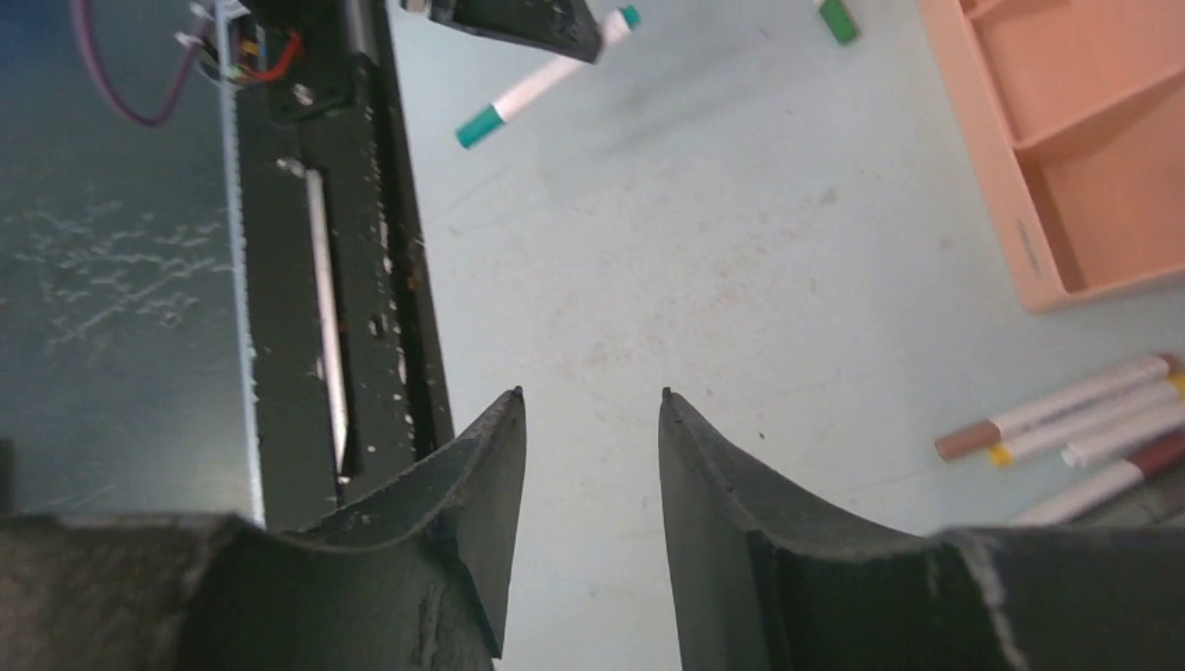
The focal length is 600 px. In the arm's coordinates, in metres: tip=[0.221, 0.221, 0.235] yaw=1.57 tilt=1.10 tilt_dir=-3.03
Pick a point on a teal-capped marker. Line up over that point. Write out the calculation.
Teal-capped marker: at (471, 136)
Where the gripper would land: (675, 434)
Gap right in the picture ≈ -0.104 m
Gap up in the picture ≈ 0.165 m
Picture right, in the arm's axes = (cos(yaw), sin(yaw)) = (cos(1.57), sin(1.57)) = (0.001, 1.000)
Picture up, in the arm's axes = (-sin(yaw), cos(yaw)) = (-1.000, 0.001)
Move = gap right · picture right + gap up · picture up = -0.104 · (0.001, 1.000) + 0.165 · (-1.000, 0.001) = (-0.165, -0.104) m
Target = tip + move = (0.221, 0.221) + (-0.165, -0.104) = (0.056, 0.117) m
Distance to move = √((-0.165)² + (-0.104)²) = 0.195 m
Lined up to begin with (within 0.02 m)? 0.195 ≥ 0.02, so no
